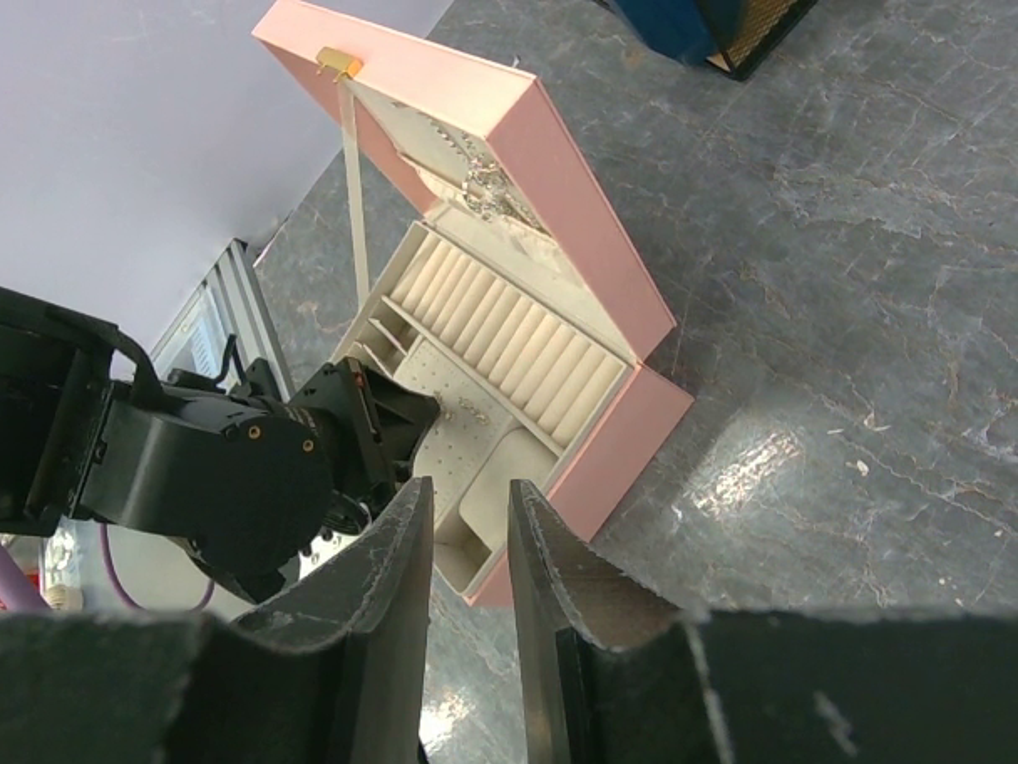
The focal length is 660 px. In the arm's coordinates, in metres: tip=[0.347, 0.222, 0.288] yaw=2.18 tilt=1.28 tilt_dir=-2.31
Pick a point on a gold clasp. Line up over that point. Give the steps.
Gold clasp: at (345, 66)
Going straight down, the gripper lands at: (773, 576)
Gap right in the picture ≈ -0.084 m
Gap up in the picture ≈ 0.201 m
Picture right, in the arm's axes = (cos(yaw), sin(yaw)) = (cos(2.18), sin(2.18)) = (-0.572, 0.820)
Picture up, in the arm's axes = (-sin(yaw), cos(yaw)) = (-0.820, -0.572)
Move = gap right × picture right + gap up × picture up = -0.084 × (-0.572, 0.820) + 0.201 × (-0.820, -0.572) = (-0.117, -0.184) m
New position = tip + move = (0.347, 0.222) + (-0.117, -0.184) = (0.230, 0.038) m
Distance to move = √((-0.117)² + (-0.184)²) = 0.218 m
Lined up to begin with (within 0.02 m)? 0.218 ≥ 0.02, so no
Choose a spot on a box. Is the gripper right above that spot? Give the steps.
Box: at (518, 309)
Going straight down, the gripper lands at: (773, 576)
Gap right in the picture ≈ -0.114 m
Gap up in the picture ≈ 0.170 m
Picture right, in the arm's axes = (cos(yaw), sin(yaw)) = (cos(2.18), sin(2.18)) = (-0.572, 0.820)
Picture up, in the arm's axes = (-sin(yaw), cos(yaw)) = (-0.820, -0.572)
Move = gap right × picture right + gap up × picture up = -0.114 × (-0.572, 0.820) + 0.170 × (-0.820, -0.572) = (-0.074, -0.191) m
New position = tip + move = (0.347, 0.222) + (-0.074, -0.191) = (0.273, 0.031) m
Distance to move = √((-0.074)² + (-0.191)²) = 0.205 m
Lined up (within 0.02 m)? 0.205 ≥ 0.02, so no
